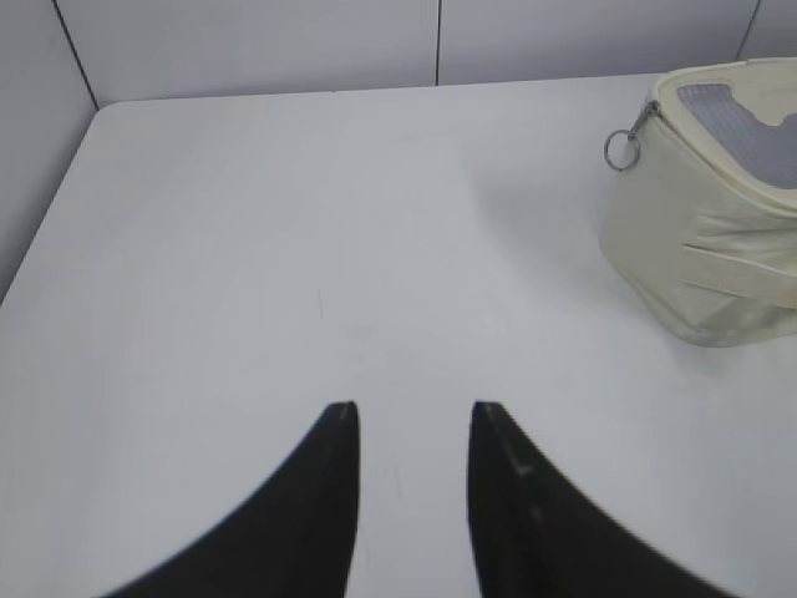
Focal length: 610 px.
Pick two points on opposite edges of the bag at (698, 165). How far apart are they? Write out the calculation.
Real size ≈ 19.6 cm
Opposite edges: (698, 67), (698, 344)
Size in the image = 344 - 67 = 277 px
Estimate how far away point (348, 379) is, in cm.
42.5
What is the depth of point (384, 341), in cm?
44.7
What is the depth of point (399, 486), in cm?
37.2
